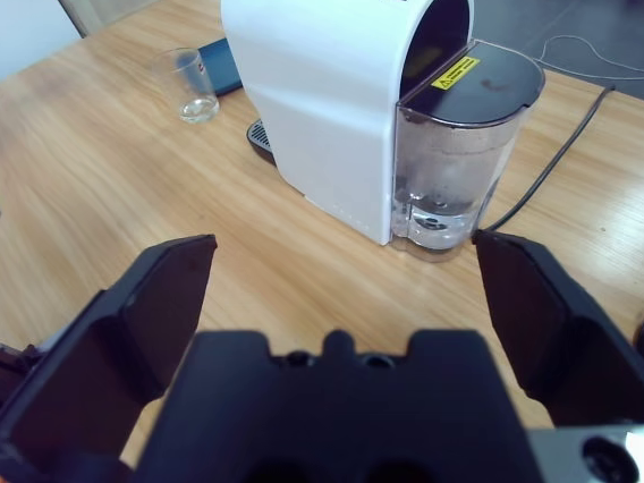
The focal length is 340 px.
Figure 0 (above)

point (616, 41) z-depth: 184.4cm
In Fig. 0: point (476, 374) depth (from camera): 5.0cm
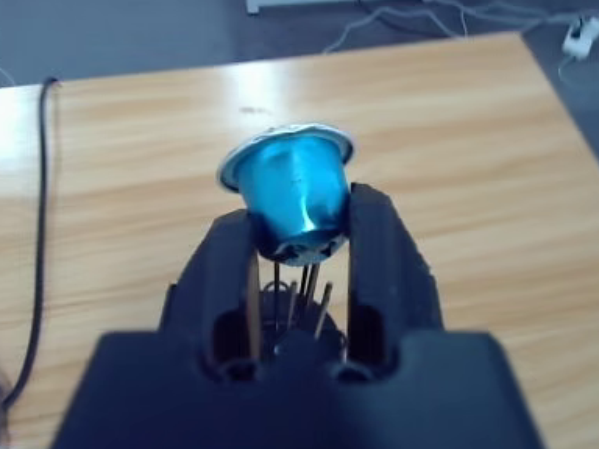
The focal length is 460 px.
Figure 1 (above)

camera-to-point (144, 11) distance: 171.3cm
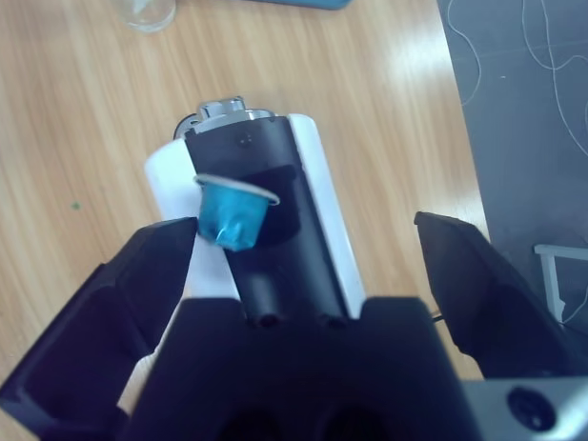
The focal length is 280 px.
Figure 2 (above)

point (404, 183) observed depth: 40.3cm
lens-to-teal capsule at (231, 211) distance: 11.4cm
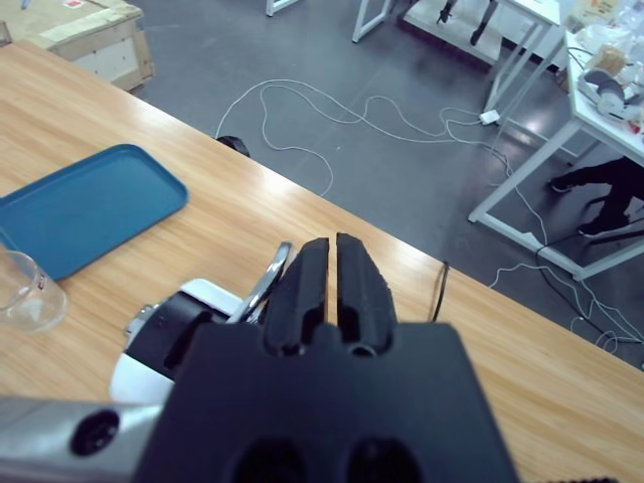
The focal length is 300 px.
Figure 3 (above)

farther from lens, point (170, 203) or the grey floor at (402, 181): the grey floor at (402, 181)
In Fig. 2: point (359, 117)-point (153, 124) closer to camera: point (153, 124)
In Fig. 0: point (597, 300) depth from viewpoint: 29.3cm
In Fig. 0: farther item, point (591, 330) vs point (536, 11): point (536, 11)
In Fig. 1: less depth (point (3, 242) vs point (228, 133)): point (3, 242)
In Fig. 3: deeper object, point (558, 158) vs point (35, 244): point (558, 158)
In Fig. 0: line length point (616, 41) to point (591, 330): 269.6cm
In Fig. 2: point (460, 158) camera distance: 42.5cm
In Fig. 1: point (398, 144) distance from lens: 52.4cm
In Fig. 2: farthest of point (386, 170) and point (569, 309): point (569, 309)
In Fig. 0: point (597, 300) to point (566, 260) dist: 4.6cm
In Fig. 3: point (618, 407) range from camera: 50.4cm
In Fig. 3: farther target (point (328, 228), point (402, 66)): point (402, 66)
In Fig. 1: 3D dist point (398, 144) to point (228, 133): 19.1cm
